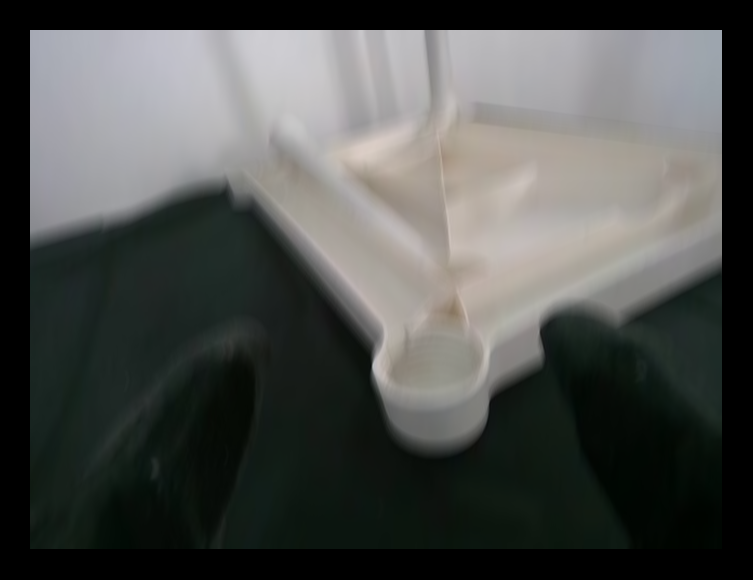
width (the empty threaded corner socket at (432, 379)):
4.6 centimeters.
